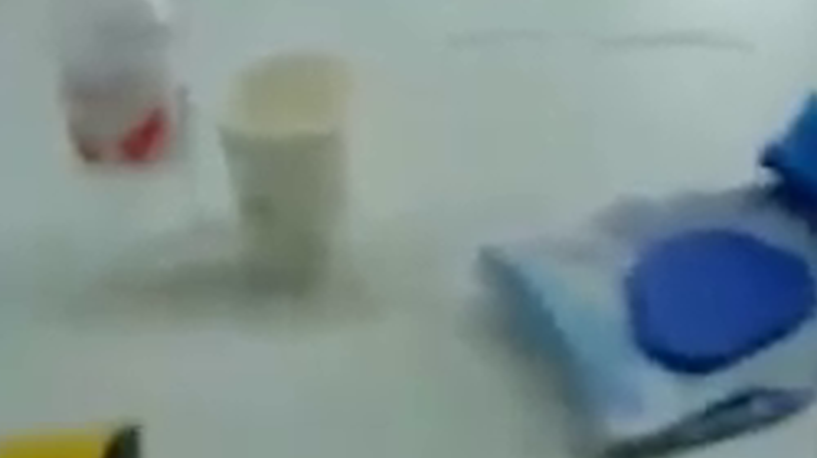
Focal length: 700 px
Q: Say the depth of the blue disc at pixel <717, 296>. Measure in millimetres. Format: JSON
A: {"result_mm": 302}
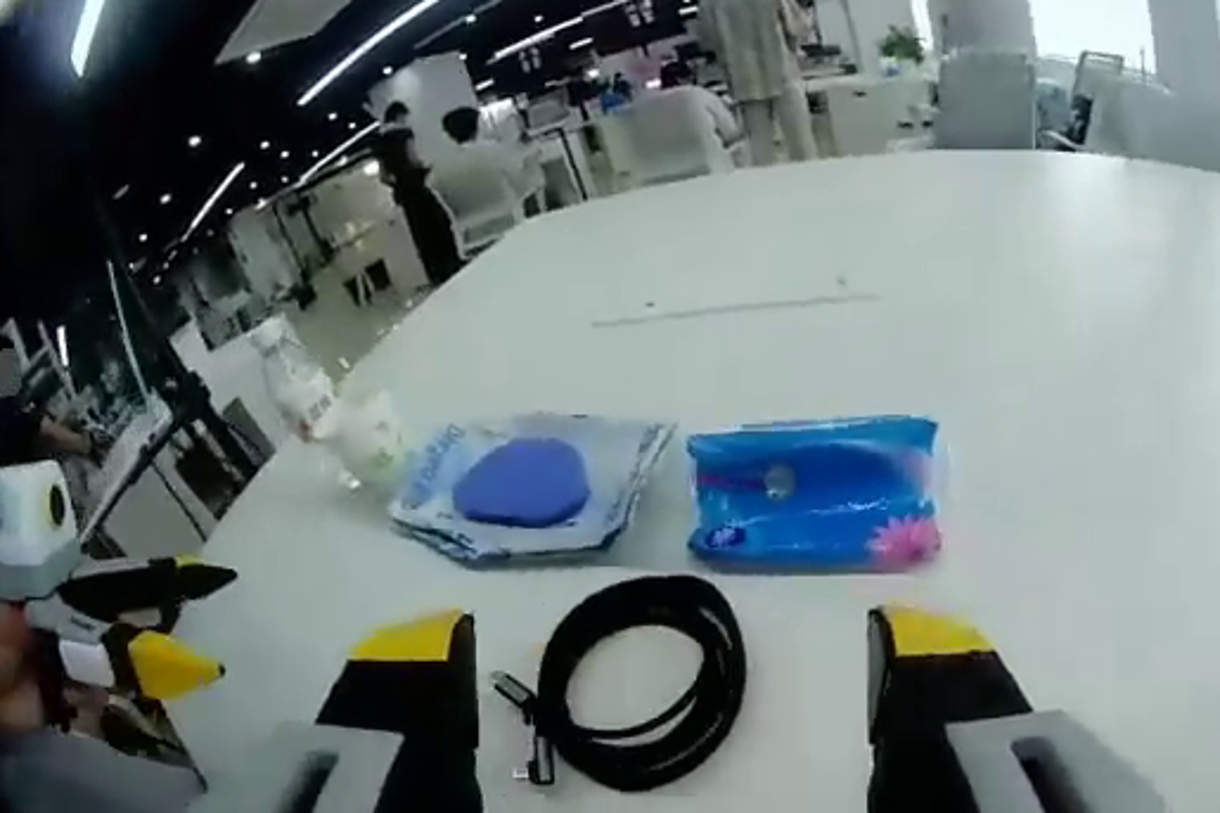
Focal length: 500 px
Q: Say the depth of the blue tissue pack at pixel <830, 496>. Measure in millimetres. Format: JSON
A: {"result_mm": 245}
